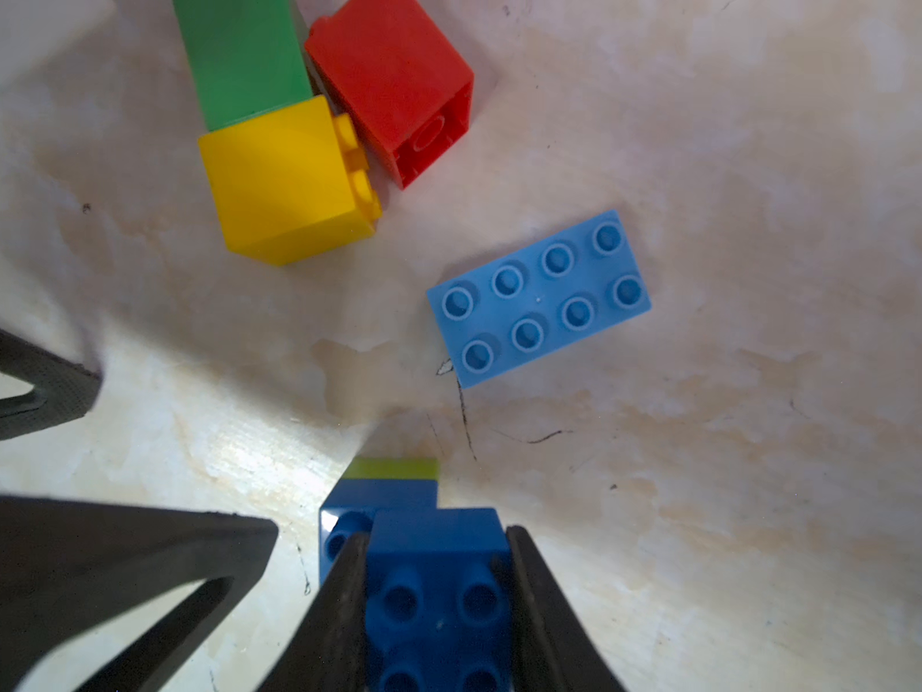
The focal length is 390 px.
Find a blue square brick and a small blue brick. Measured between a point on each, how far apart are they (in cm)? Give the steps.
Blue square brick: pixel (359, 496), depth ≈ 11.2 cm
Small blue brick: pixel (563, 289), depth ≈ 12.1 cm
Difference across the image ≈ 8.4 cm
Depth difference = 12.1 - 11.2 = 0.9 cm
Total distance = √(difference across the image² + depth difference²) = √(8.4² + 0.9²) = 8.4 cm
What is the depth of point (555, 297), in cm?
12.1
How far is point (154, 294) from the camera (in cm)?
14.3
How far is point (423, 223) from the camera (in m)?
0.141
